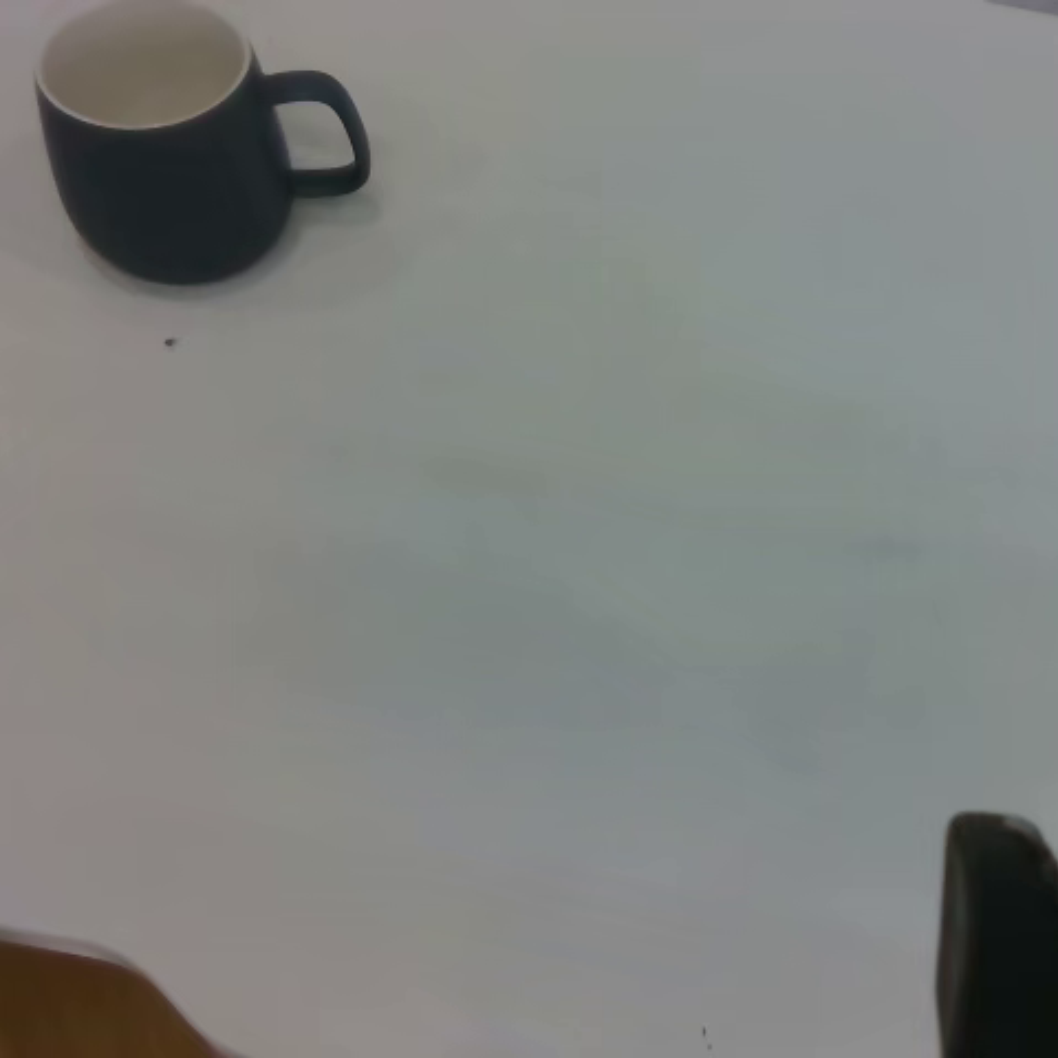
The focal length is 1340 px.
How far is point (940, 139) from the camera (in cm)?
65.2
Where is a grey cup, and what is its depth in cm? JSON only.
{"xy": [162, 168], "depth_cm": 50.8}
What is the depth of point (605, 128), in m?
0.634
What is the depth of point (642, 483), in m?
0.538
